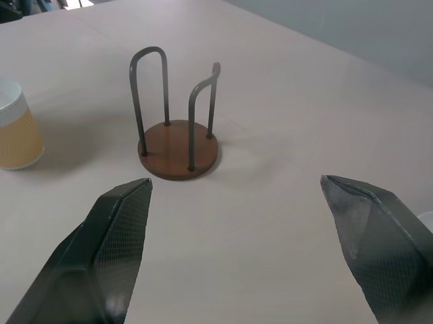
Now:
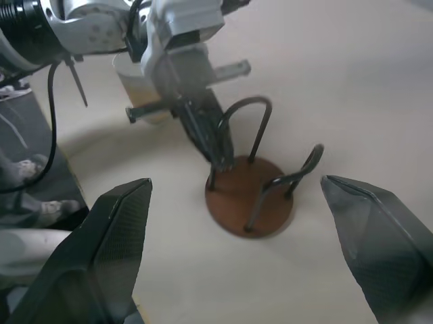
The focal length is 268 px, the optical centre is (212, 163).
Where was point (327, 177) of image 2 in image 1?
on the gripper
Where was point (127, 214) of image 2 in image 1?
on the gripper
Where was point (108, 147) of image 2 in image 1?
out of view
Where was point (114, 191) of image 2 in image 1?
on the gripper
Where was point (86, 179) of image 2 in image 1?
out of view
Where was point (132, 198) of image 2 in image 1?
on the gripper
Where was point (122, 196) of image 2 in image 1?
on the gripper
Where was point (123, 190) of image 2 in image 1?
on the gripper
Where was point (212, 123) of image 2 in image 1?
moved
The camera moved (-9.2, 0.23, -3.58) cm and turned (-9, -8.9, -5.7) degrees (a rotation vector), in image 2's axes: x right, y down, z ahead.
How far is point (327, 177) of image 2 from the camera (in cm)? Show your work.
In image 1: it moves with the camera, so can't triangulate
Depth by eye ≈ 9.9 cm
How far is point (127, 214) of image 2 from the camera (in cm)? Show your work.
In image 1: it moves with the camera, so can't triangulate
Depth by eye ≈ 7.6 cm
